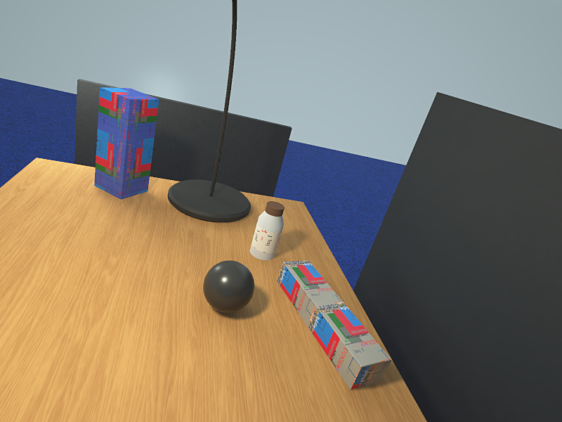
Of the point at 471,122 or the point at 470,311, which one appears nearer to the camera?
the point at 470,311

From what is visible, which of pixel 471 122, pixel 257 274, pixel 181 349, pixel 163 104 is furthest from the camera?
pixel 163 104

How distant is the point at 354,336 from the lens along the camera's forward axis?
1.465ft

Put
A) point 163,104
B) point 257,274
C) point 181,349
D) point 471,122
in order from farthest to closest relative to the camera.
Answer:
point 163,104 → point 471,122 → point 257,274 → point 181,349

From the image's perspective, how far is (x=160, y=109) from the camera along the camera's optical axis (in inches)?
40.83

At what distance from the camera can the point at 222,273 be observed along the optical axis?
45.2 centimetres

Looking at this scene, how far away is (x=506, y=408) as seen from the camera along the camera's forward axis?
577 mm

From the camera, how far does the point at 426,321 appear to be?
0.776 meters

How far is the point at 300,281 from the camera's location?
52.2 cm

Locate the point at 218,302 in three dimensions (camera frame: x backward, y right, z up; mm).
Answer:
(-449, -77, -112)

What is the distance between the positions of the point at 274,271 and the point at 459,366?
0.397 meters

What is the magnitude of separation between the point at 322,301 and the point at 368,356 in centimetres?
9.7

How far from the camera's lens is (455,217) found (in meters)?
0.740

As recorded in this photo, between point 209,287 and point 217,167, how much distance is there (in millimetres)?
327

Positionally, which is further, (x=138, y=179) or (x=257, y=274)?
(x=138, y=179)

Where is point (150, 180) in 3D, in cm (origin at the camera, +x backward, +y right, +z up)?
(-78.5, -28.0, 6.6)

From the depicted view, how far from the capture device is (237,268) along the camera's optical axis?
1.512 ft

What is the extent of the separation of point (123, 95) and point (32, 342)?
41.1 centimetres

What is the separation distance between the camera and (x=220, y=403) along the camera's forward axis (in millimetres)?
363

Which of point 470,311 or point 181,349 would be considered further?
point 470,311

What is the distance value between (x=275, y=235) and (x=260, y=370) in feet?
0.775

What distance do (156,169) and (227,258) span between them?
0.628m

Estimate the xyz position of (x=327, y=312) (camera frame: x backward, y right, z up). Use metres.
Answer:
(-0.475, 0.061, -0.132)
